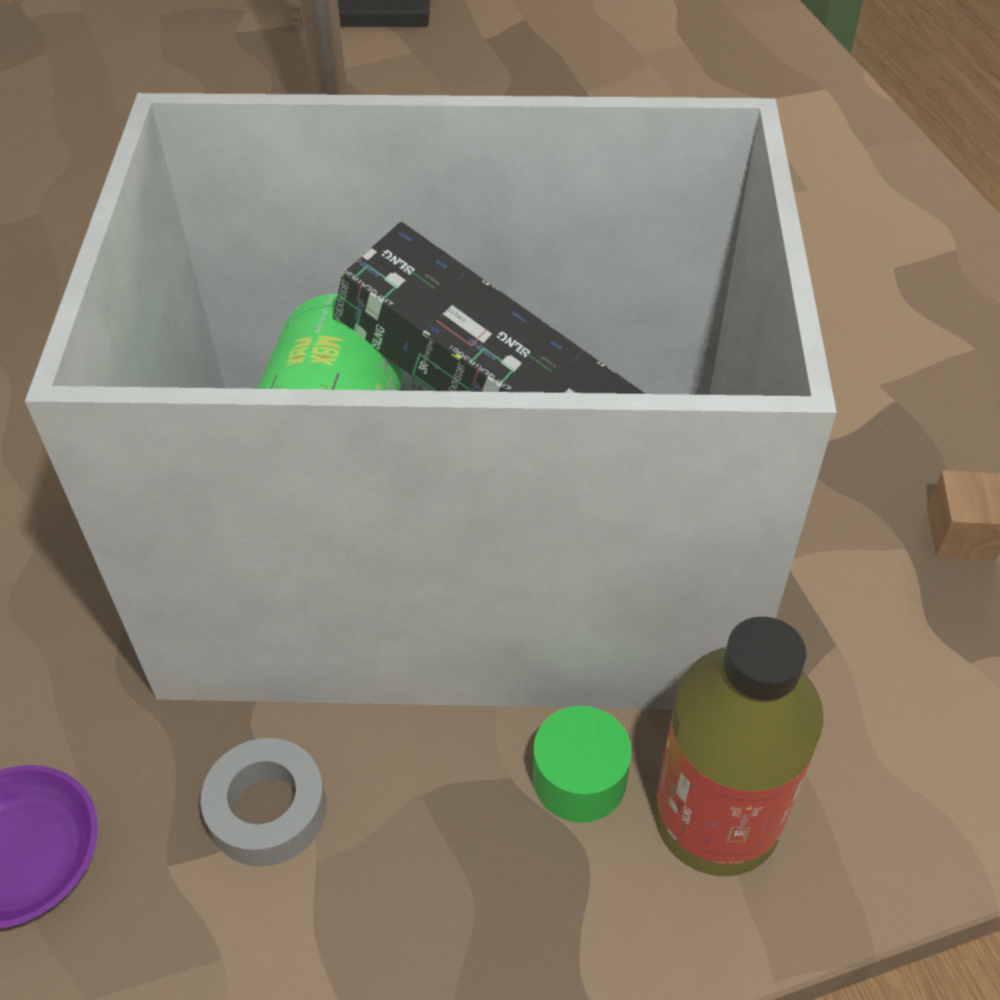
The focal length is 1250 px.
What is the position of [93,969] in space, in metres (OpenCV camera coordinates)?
(-0.179, 0.207, 0.549)

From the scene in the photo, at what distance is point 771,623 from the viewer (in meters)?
0.485

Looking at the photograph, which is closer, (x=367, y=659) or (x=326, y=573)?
(x=326, y=573)

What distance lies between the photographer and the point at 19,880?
571mm

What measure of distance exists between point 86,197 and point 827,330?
526 mm

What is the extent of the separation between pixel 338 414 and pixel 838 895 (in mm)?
319

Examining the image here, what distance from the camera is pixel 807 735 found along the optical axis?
1.629 ft

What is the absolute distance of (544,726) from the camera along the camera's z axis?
58.9cm

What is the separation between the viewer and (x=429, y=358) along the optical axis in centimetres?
58.4

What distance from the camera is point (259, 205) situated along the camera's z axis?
2.061 feet

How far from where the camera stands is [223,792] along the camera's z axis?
0.581 meters

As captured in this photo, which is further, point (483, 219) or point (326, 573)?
point (483, 219)

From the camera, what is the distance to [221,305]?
0.682 meters

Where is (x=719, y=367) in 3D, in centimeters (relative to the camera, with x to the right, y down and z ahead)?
(12.1, -7.3, 68.9)

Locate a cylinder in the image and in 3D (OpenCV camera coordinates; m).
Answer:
(581, 763), at (0.038, 0.122, 0.576)

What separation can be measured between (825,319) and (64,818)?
1.774 feet

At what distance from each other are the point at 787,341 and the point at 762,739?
0.525ft

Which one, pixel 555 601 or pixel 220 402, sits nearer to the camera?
pixel 220 402
